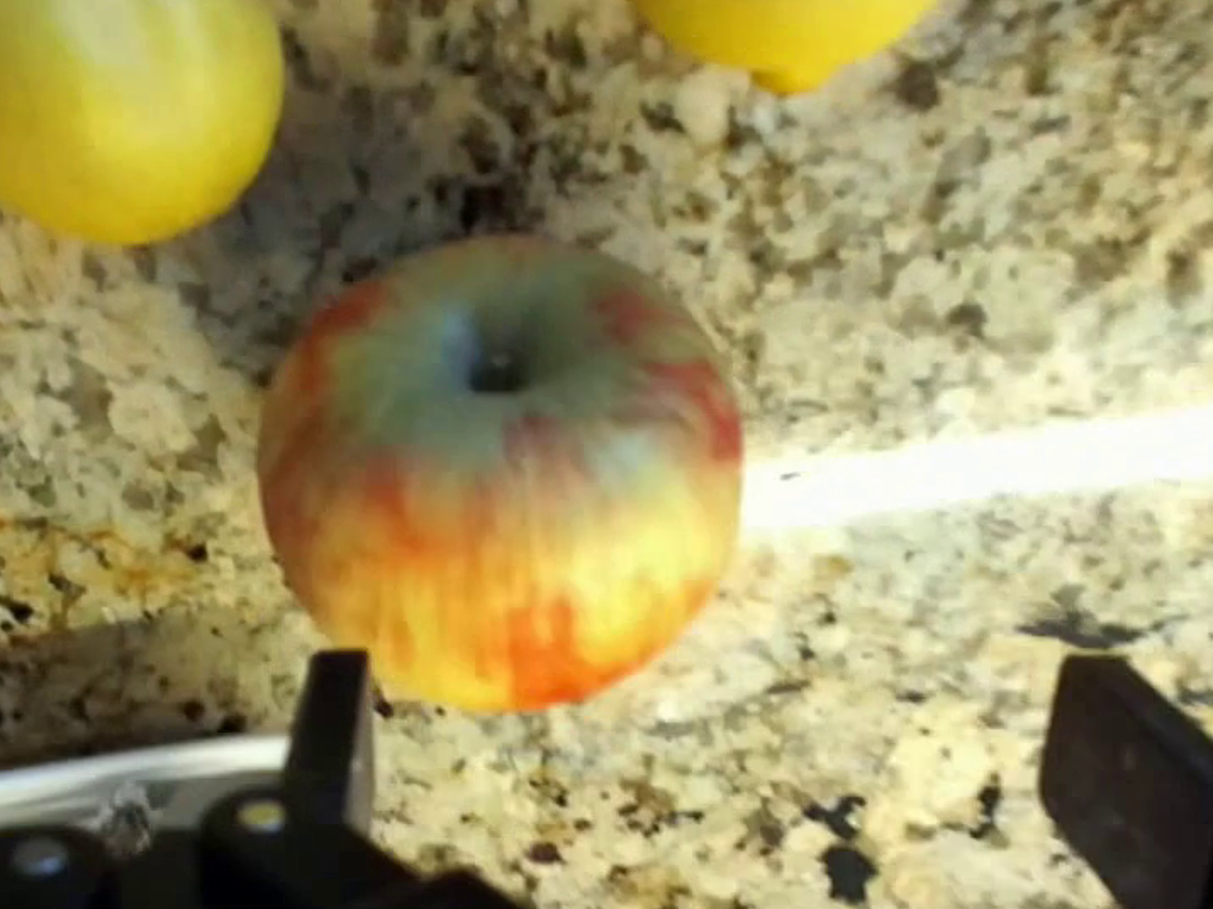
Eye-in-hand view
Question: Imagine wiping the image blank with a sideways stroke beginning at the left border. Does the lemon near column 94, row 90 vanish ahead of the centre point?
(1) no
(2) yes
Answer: (2) yes

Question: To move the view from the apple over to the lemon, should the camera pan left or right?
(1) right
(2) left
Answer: (2) left

